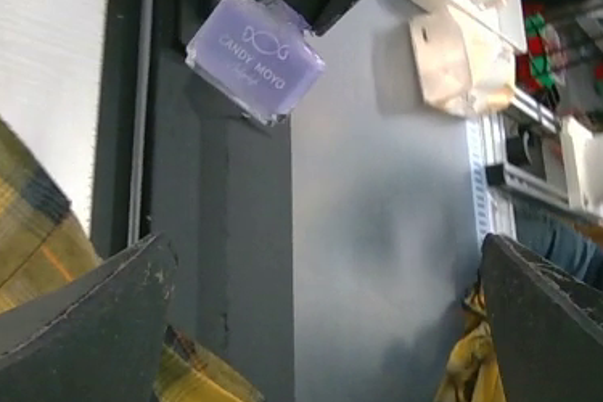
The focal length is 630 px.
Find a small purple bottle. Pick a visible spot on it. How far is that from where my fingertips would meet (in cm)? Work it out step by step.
Where the fingertips would meet: pixel (326, 248), depth ≈ 14.9 cm
Small purple bottle: pixel (250, 49), depth ≈ 20.6 cm
Ahead = object depth - fingertip depth = 20.6 - 14.9 = 5.7 cm
Right of the fingertips ≈ -2.6 cm
Down from the fingertips ≈ -5.8 cm
Distance = √(ahead² + right² + down²) = √(5.7² + (-2.6)² + (-5.8)²) = 8.5 cm
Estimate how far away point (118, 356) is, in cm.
11.5
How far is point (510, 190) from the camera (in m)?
0.825
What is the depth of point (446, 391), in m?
0.593
